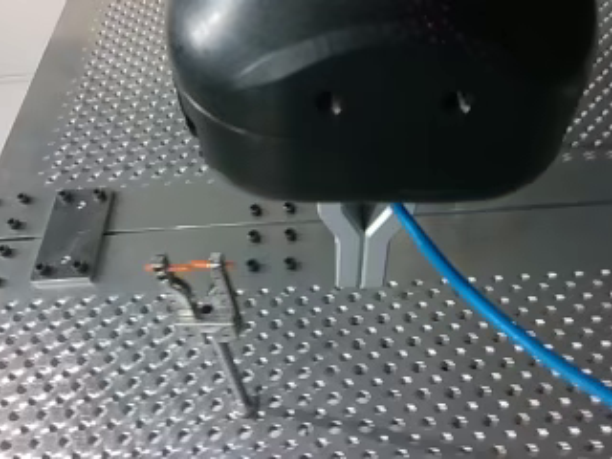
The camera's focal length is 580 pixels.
depth check: the clipped post located at x=220, y=295 beyond the surface at x=21, y=192? Answer in JSON.
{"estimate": false}
Give an estimate of the distance between the surface at x=31, y=146 and the clipped post located at x=220, y=295. Report lengths in centimeters. Answer in JSON.
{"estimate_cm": 39.2}
Can you tell me which is farther away, the surface at x=129, y=87 or the surface at x=394, y=291? Answer in JSON.
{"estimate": "surface at x=129, y=87"}
